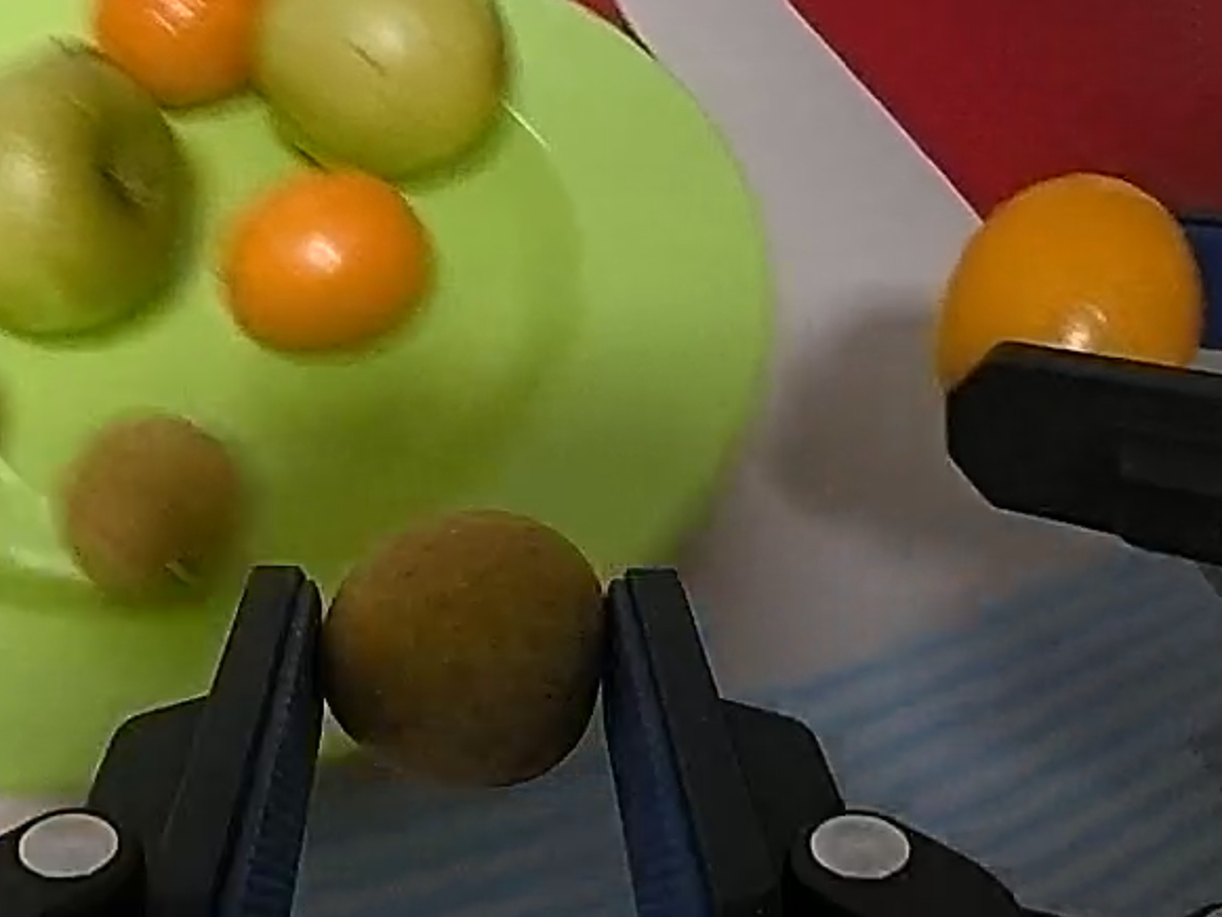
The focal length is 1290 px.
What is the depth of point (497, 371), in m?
0.22
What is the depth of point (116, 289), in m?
0.21
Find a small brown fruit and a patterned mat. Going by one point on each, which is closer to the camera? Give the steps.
Small brown fruit: pixel (467, 674), depth ≈ 10.9 cm
Patterned mat: pixel (1214, 49), depth ≈ 32.0 cm
Comparison: 10.9 < 32.0
Closer: small brown fruit
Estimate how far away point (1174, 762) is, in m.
0.17
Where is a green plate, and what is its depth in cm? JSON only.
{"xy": [667, 196], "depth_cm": 24.0}
